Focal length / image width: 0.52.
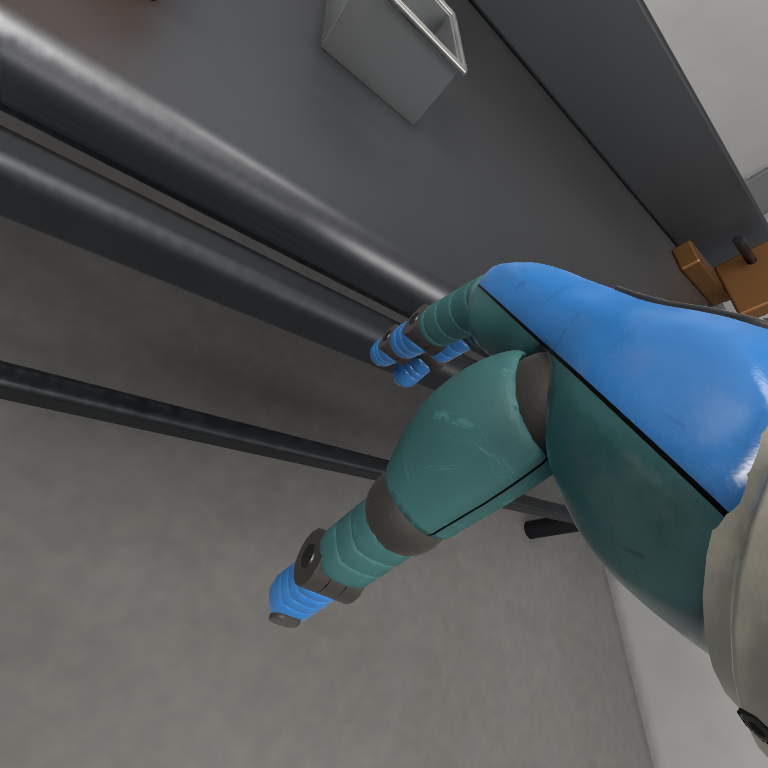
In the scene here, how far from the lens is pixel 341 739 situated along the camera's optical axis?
0.938m

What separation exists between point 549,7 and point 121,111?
908 millimetres

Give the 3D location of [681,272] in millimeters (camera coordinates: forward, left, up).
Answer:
(1133, -803, 301)

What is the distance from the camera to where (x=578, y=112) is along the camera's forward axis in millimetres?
931

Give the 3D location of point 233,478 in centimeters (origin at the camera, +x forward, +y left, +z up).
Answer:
(101.5, 36.4, -22.8)

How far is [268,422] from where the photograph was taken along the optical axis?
3.719 ft

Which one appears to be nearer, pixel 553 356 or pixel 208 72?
pixel 553 356

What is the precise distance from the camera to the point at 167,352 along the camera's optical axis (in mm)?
1034

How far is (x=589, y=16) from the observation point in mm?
782

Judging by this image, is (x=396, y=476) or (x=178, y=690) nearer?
(x=396, y=476)

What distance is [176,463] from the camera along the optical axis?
947 mm

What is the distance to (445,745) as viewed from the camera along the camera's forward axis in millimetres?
1089

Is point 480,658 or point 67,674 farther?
point 480,658

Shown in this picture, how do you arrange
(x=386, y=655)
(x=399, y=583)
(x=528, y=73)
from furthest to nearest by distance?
(x=399, y=583)
(x=386, y=655)
(x=528, y=73)

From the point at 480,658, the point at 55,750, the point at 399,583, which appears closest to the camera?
the point at 55,750

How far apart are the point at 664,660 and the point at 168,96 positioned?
7.390 feet

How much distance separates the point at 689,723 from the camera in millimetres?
1543

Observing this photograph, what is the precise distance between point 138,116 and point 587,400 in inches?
9.53

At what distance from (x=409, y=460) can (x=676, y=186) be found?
1.360 metres

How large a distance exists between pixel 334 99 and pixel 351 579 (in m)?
0.336

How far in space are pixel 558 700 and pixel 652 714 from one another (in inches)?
21.99

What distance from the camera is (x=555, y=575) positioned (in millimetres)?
1667

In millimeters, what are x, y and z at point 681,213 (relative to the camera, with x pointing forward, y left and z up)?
(1167, -826, 474)
